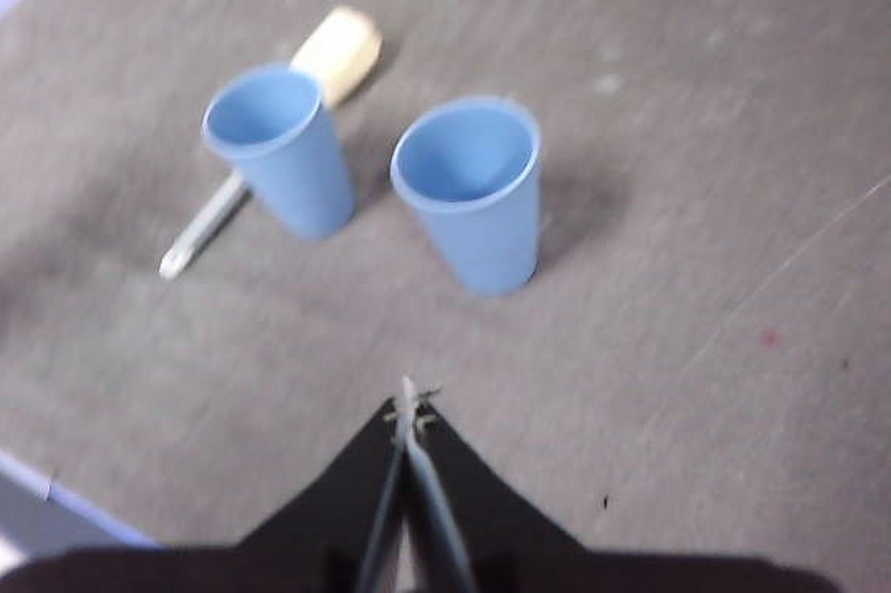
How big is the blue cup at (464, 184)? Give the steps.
Actual size ≈ 11.7 cm
Edges: (463, 284), (466, 99)
Size in the image = √((466 - 463)² + (284 - 99)²) = 185 px
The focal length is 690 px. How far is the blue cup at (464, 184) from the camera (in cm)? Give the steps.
Depth = focal length · actual size / size in the image = 690 · 11.7 / 185 = 43.6 cm
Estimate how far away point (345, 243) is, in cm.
51.8
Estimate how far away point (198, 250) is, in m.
0.555
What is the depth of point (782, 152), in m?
0.457
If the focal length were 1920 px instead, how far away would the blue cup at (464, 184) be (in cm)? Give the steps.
Depth = focal length · actual size / size in the image = 1920 · 11.7 / 185 = 121.4 cm
